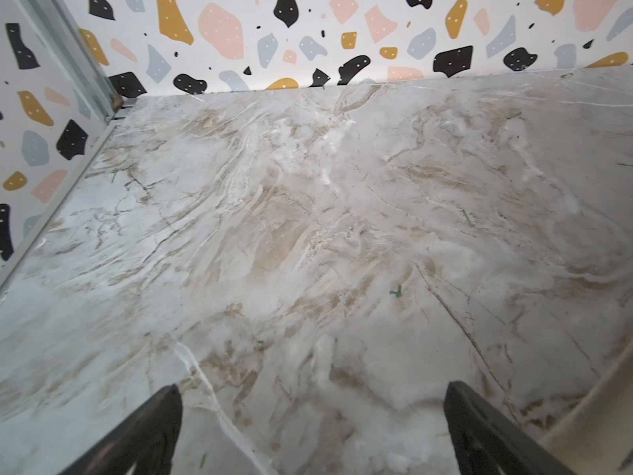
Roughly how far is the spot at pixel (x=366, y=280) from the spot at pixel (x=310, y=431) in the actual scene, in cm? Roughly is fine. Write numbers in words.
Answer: Ten centimetres
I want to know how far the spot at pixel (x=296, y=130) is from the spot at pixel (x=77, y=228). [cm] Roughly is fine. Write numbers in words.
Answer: Twenty-four centimetres
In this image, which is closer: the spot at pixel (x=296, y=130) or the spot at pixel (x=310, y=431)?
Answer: The spot at pixel (x=310, y=431)
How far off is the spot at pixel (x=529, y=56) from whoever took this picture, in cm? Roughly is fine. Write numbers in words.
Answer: Forty centimetres
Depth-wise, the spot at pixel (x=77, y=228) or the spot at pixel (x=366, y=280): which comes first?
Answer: The spot at pixel (x=366, y=280)
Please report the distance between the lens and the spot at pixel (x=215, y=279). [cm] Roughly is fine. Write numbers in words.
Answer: Twenty centimetres
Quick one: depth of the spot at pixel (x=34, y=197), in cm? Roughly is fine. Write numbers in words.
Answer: Thirty-one centimetres
